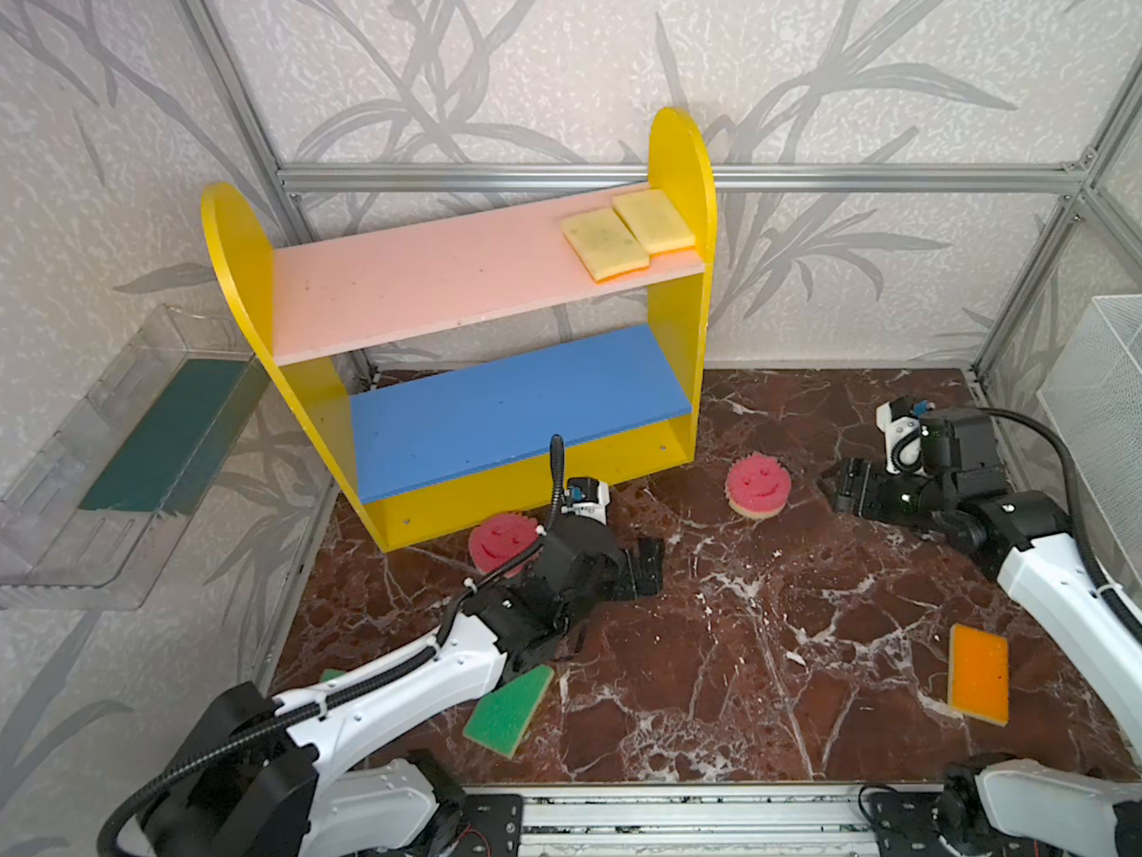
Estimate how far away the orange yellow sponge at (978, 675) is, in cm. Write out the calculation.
True span ≈ 8.2 cm
Endpoints: (946, 675), (1011, 675)
Apparent span = 1011 − 946 = 65 px
Focal length ≈ 650 px
Depth = focal length × true span ÷ apparent span = 650 × 8.2 ÷ 65 = 82.0 cm
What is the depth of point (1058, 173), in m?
0.97
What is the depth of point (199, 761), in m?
0.40
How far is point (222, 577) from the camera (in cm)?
88.0
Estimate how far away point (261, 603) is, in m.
0.96
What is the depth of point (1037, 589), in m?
0.52
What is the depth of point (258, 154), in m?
0.91
